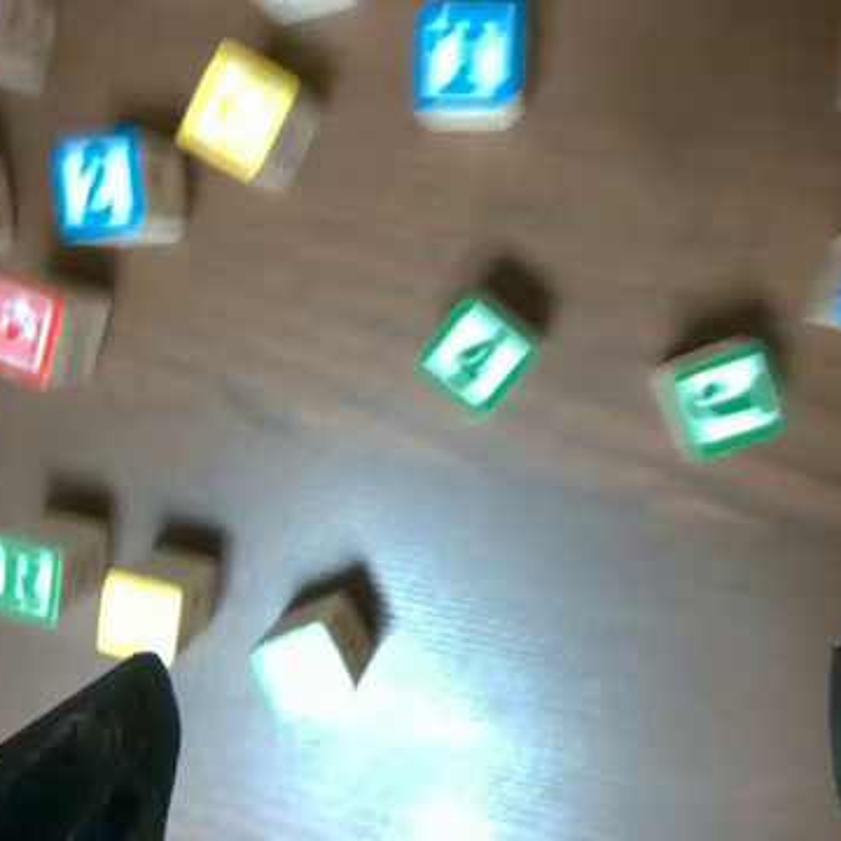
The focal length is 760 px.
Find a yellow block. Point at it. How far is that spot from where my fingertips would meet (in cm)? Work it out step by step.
Where the fingertips would meet: pixel (479, 695), depth ~ 9.5 cm
Yellow block: pixel (246, 89), depth ~ 24.0 cm
Ahead = object depth - fingertip depth = 24.0 - 9.5 = 14.5 cm
Right of the fingertips ~ -7.4 cm
Down from the fingertips ~ -13.9 cm
Distance = sqrt(ahead**2 + right**2 + down**2) = sqrt(14.5**2 + (-7.4)**2 + (-13.9)**2) = 21.4 cm
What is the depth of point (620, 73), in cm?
25.5
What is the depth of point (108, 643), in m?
0.278
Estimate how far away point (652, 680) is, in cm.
28.7
